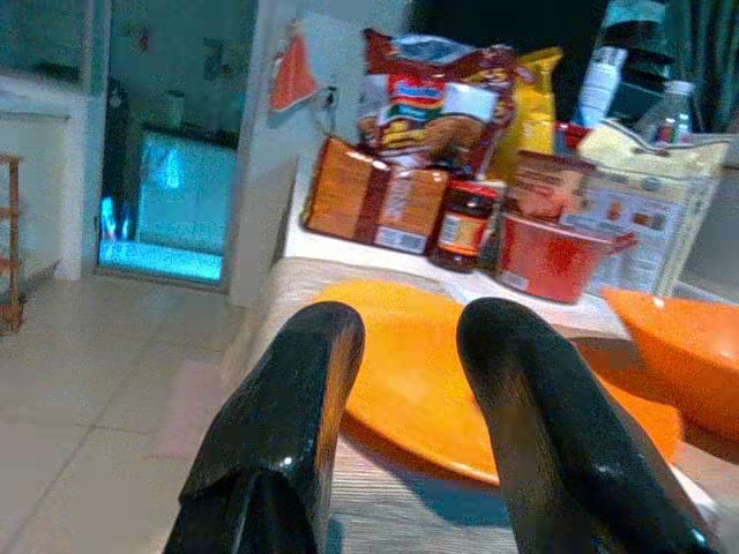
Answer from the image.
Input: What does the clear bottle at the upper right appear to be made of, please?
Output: It appears to be made of transparent plastic.
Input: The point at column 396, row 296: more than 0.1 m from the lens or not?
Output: Yep.
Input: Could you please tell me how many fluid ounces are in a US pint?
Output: 16 US fluid ounces
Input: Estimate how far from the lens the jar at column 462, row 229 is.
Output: 0.562 m.
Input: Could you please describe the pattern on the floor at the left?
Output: The floor is pale and divided by thin, straight lines, like large tiles.
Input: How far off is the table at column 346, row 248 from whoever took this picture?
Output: 0.566 m.
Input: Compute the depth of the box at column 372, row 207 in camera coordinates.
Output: 0.588 m.
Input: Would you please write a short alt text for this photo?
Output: Two dark gripper fingers reach over an orange plate on a table, with packaged food behind it and a doorway to the left.
